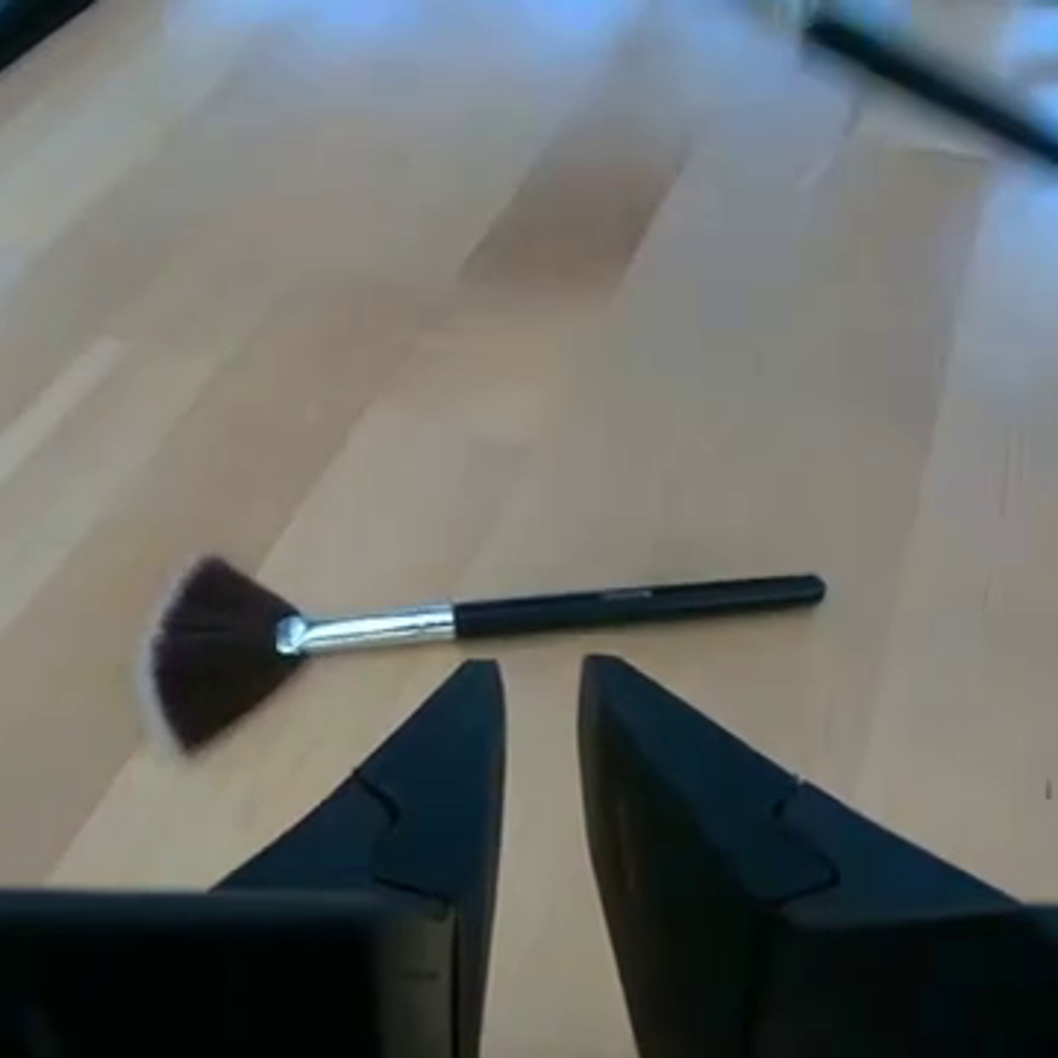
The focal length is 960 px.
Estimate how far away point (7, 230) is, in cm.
33.4
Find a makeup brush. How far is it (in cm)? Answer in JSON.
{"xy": [230, 642], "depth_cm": 22.2}
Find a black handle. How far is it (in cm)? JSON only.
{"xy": [774, 592], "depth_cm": 21.5}
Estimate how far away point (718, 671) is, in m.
0.208
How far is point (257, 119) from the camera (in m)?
0.367
